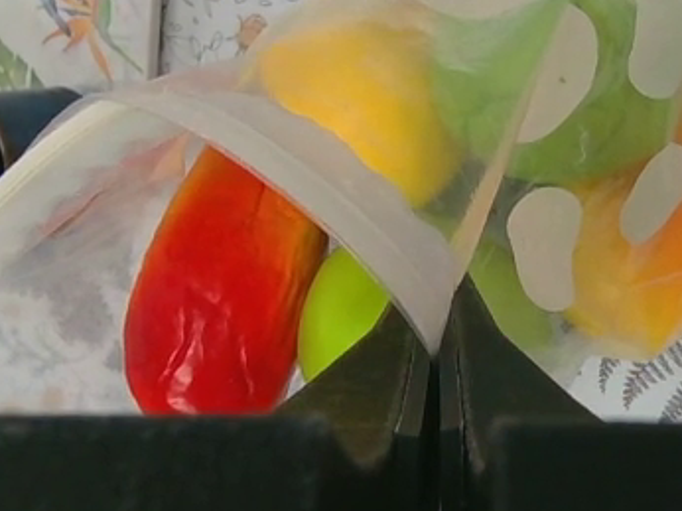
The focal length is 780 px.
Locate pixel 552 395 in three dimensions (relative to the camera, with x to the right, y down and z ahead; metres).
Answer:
(0.023, 0.015, 0.085)

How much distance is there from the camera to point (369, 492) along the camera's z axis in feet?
0.15

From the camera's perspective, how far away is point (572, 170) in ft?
0.62

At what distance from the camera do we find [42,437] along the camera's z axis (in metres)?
0.04

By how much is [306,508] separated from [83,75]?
473 mm

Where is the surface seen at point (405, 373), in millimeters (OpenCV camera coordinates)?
(8, 14, 93)

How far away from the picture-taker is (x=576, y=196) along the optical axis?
19.3 centimetres

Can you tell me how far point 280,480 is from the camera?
0.03 m

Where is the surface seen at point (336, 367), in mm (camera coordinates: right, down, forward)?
(0, 13, 97)

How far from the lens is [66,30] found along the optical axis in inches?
18.43

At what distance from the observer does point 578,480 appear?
3.2cm

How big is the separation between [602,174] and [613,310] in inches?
1.67

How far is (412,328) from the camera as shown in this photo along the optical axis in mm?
109

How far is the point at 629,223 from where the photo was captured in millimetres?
203
